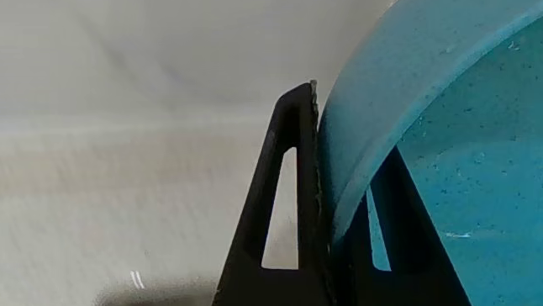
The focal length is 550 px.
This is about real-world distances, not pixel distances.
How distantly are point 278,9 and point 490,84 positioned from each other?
0.793 ft

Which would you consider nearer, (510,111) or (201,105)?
(510,111)

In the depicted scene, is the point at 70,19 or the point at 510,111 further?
the point at 70,19

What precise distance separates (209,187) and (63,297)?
0.130 meters

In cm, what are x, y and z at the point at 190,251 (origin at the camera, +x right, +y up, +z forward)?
(-5.5, -6.6, 37.3)

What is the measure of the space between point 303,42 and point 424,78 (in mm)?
308

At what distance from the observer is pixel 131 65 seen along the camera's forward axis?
373mm

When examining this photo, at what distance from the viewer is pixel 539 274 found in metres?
0.157

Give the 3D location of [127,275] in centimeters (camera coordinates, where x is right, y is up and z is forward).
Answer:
(-9.3, -7.8, 35.5)

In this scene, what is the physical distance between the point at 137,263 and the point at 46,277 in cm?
5.6

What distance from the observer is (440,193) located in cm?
15.8

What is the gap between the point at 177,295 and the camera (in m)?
0.349

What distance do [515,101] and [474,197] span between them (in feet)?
0.099

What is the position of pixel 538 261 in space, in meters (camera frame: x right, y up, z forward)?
(0.077, -0.031, 0.159)

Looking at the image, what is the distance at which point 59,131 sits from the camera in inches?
15.47

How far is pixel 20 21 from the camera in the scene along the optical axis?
1.111 ft

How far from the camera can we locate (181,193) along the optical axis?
0.410m

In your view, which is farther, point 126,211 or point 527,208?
point 126,211

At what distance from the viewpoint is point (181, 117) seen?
0.407 meters

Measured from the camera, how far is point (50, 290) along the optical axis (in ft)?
1.115
